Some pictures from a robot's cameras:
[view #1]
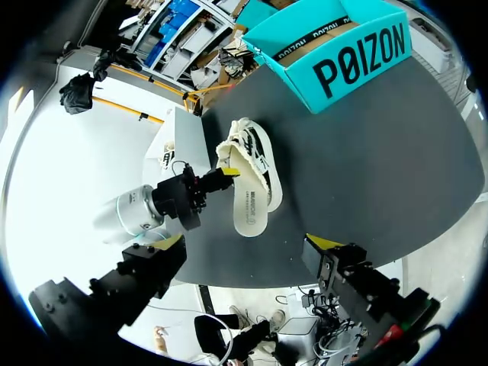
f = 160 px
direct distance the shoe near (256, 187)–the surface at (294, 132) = 16 cm
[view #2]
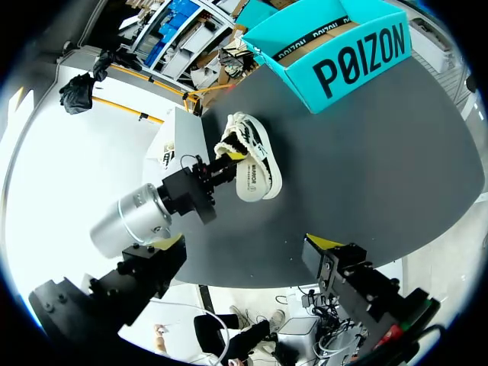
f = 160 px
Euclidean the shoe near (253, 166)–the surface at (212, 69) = 228 cm
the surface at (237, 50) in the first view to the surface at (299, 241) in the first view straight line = 185 cm
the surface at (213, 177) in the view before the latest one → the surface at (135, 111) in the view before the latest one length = 138 cm
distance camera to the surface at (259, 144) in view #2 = 35 cm
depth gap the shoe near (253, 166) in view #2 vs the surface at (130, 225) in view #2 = 13 cm
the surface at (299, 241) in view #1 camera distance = 31 cm
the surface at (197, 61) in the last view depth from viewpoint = 196 cm
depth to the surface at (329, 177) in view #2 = 29 cm
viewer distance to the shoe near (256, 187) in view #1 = 33 cm
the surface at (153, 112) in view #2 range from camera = 182 cm
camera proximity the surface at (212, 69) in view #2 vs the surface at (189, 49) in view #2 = the surface at (189, 49) in view #2
